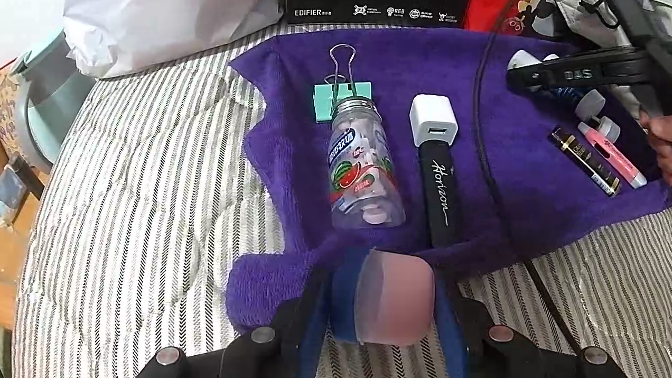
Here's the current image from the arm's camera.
**Question:** Verify: width of the white charger @ x=431, y=114 > 1 cm? Yes or no?
**Answer:** yes

**Question:** i need the depth for the white charger @ x=431, y=114
In centimeters, please.
**Answer:** 21.0 cm

